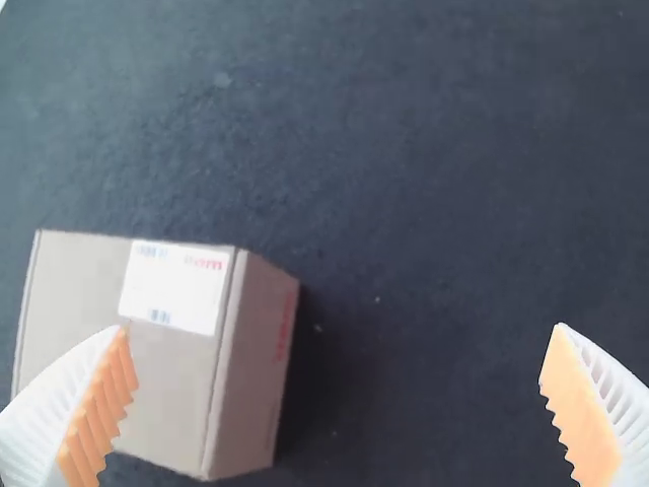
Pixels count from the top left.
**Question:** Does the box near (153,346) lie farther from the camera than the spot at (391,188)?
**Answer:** no

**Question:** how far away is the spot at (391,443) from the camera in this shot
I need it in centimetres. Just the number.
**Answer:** 33.5

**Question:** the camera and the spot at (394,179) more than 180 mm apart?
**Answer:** yes

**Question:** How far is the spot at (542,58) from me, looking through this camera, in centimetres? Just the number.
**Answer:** 36.6

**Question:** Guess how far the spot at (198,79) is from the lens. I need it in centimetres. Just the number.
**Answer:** 45.0

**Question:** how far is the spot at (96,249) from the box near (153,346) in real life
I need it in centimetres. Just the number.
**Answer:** 7.8

